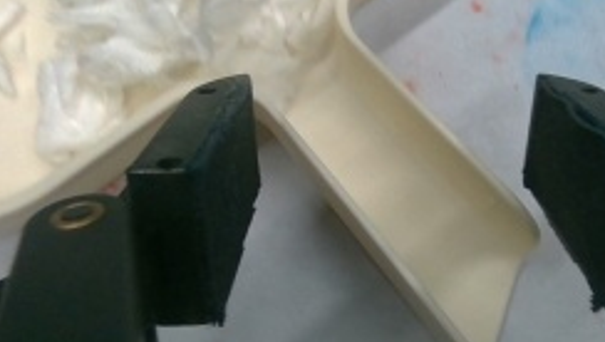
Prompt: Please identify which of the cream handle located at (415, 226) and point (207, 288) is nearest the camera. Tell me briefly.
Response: Point (207, 288) is nearer.

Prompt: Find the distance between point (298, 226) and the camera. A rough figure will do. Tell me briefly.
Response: 12 cm, roughly.

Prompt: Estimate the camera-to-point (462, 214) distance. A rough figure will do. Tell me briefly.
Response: Point (462, 214) sits about 12 cm away.

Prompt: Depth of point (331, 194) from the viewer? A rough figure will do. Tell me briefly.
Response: 12 cm or so.

